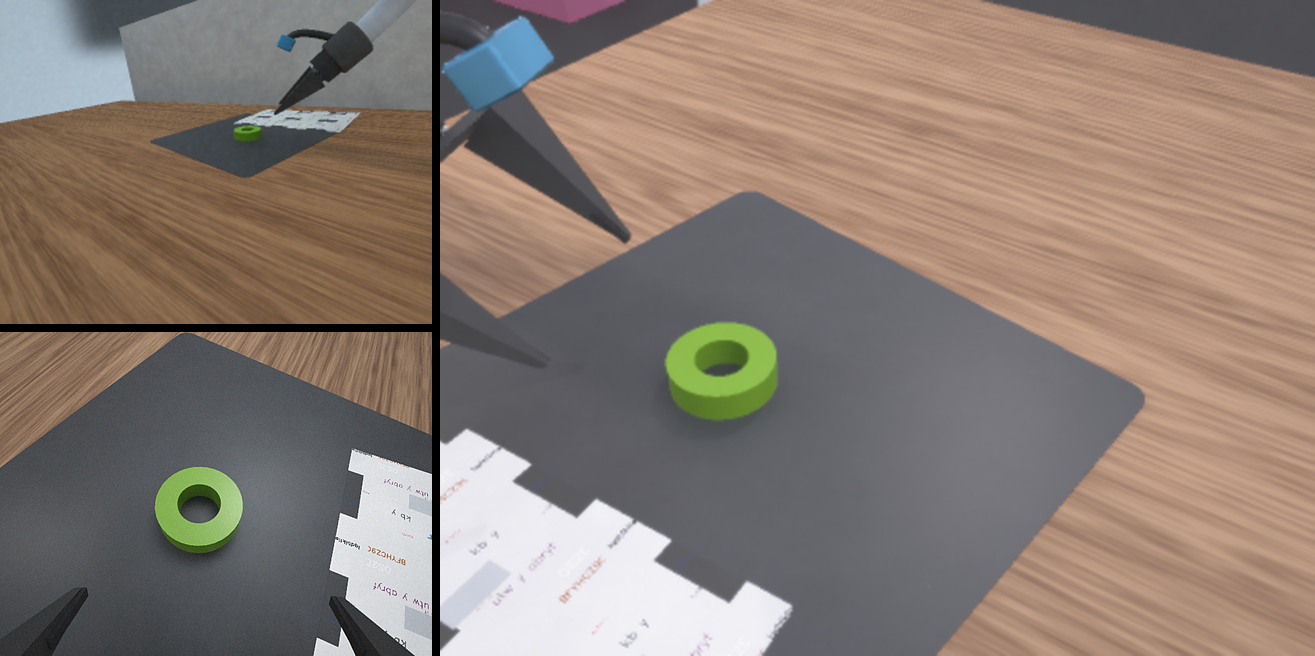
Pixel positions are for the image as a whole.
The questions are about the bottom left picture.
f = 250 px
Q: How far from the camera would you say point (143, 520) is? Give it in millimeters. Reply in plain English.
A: Around 192 mm.
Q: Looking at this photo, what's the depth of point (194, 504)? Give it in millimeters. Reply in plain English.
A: Depth: 200 mm.
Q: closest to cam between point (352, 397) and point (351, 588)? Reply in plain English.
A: It's point (351, 588).
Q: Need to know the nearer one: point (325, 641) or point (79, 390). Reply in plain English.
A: I'd say point (325, 641).
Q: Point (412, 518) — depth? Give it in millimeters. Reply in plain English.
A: The camera is 201 mm from point (412, 518).
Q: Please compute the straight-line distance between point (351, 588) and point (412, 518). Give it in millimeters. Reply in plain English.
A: About 85 mm, straight-line.
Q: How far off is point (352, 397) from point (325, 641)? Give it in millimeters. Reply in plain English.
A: About 244 mm, straight-line.
